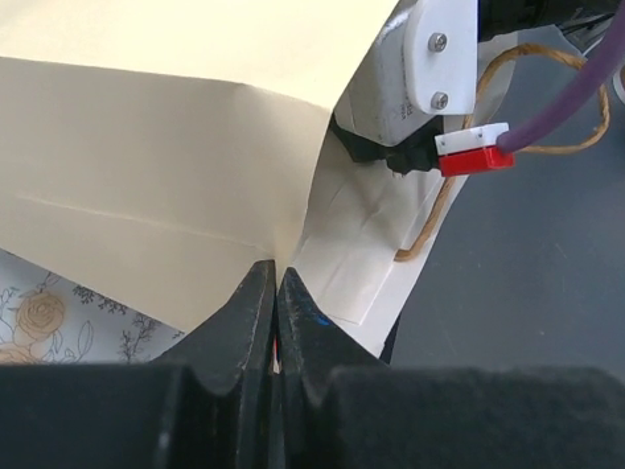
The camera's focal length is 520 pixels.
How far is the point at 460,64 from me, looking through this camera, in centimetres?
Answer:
16.6 cm
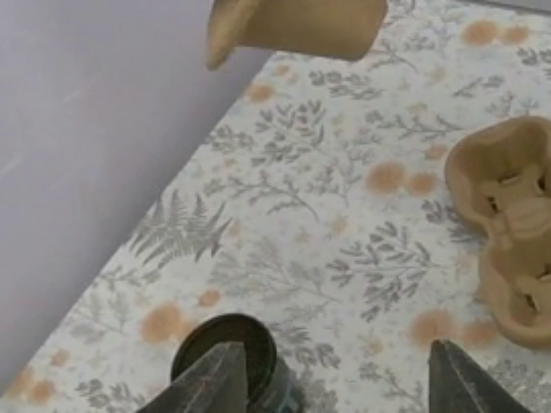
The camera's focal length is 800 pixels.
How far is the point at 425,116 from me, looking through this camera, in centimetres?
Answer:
81.6 cm
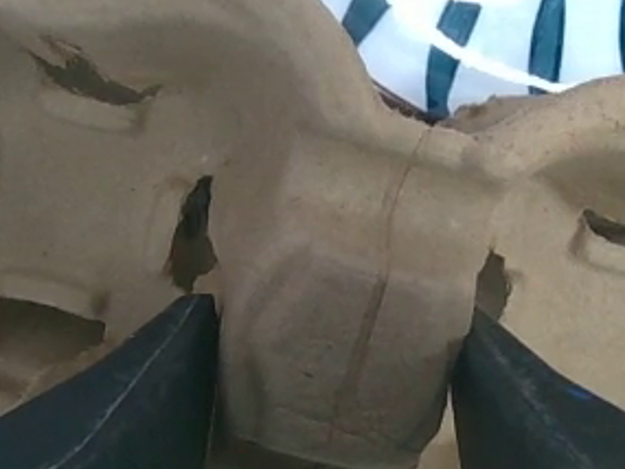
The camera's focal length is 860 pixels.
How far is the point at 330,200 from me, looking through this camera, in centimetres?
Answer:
11.5 cm
